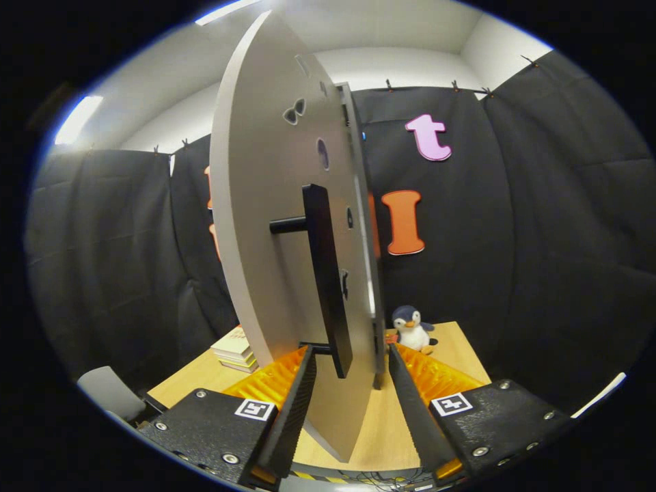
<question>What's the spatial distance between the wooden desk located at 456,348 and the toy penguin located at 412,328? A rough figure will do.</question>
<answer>213mm</answer>
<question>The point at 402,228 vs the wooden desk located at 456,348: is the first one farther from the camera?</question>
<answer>Yep</answer>
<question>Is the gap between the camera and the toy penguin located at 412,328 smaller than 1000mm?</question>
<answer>Yep</answer>
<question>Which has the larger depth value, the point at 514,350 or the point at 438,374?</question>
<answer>The point at 514,350</answer>
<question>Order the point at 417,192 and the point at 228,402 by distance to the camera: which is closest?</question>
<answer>The point at 228,402</answer>
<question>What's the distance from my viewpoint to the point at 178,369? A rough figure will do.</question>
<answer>887mm</answer>
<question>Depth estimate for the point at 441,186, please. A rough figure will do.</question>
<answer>798mm</answer>
